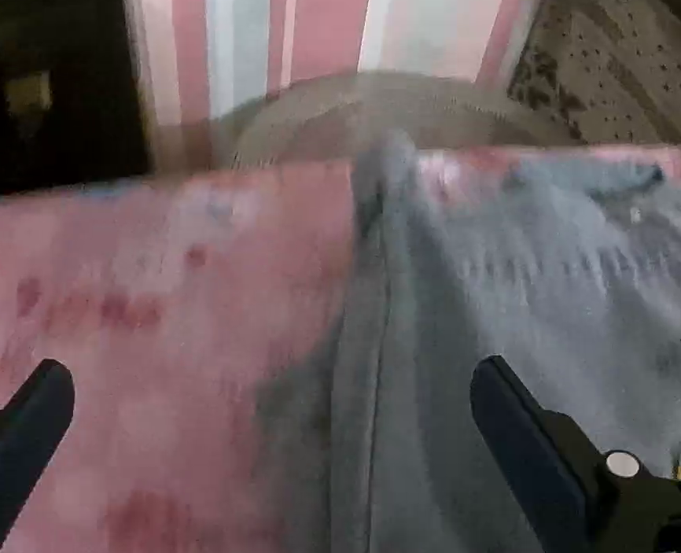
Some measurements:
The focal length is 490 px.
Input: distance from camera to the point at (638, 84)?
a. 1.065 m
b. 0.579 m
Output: b
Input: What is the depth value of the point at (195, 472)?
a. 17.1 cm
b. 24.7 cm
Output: a
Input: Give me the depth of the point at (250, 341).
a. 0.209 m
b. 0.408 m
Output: a
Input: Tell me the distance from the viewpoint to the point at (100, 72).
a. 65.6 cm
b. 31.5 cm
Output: b
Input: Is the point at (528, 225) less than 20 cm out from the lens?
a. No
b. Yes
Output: a
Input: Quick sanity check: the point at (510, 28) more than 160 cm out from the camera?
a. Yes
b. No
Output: b
